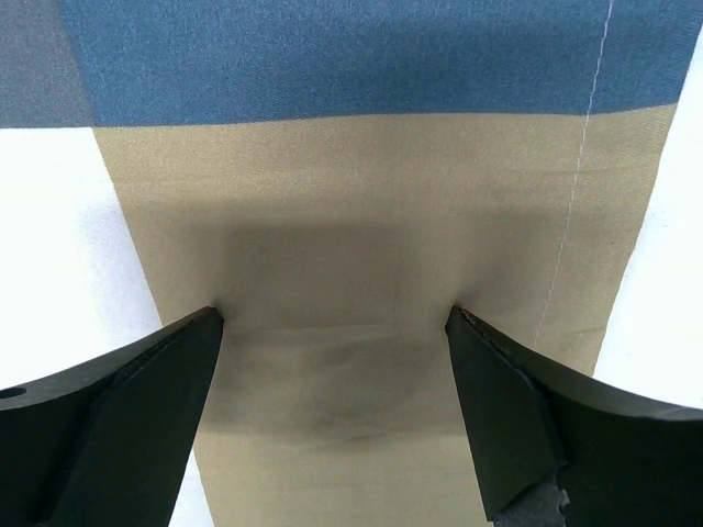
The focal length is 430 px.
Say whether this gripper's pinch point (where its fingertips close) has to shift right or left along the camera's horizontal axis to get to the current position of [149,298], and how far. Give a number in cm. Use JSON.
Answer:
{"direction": "left", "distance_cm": 6.1}

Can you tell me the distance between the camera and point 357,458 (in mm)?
179

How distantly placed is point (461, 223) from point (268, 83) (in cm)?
6.8

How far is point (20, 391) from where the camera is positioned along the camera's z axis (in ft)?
0.250

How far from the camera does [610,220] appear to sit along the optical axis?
0.130m

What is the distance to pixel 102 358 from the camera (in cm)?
9.6

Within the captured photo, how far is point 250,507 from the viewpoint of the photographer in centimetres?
19.4

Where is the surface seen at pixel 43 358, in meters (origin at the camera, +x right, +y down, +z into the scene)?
(-0.112, 0.032, 0.154)

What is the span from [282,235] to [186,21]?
6.1cm

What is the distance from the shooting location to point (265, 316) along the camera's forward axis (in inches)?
5.77

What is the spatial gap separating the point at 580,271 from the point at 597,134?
0.043 m

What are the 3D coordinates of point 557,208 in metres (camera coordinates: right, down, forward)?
(0.062, -0.019, 0.128)

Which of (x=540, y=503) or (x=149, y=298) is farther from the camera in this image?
(x=149, y=298)

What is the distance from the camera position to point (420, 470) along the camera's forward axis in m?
0.182

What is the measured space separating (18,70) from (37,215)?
4.1cm

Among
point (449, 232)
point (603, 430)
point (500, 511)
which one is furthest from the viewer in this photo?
point (449, 232)

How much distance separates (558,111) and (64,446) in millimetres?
134

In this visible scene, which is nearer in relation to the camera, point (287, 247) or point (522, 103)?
point (522, 103)

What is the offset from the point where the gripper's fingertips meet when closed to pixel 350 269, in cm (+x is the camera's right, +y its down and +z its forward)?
(0.6, -1.7, -1.1)

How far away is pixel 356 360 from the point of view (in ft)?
0.510

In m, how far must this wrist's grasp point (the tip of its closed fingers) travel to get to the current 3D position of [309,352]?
0.016

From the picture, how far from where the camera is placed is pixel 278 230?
0.433ft

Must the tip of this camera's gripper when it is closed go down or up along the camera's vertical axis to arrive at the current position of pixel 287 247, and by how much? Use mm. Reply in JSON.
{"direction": "up", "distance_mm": 24}

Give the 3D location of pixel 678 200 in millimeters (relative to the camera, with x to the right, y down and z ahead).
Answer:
(98, -21, 127)

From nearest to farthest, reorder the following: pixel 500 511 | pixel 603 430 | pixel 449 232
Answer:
pixel 603 430
pixel 500 511
pixel 449 232

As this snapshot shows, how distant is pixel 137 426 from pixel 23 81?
9.5cm

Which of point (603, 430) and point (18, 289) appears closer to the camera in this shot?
point (603, 430)
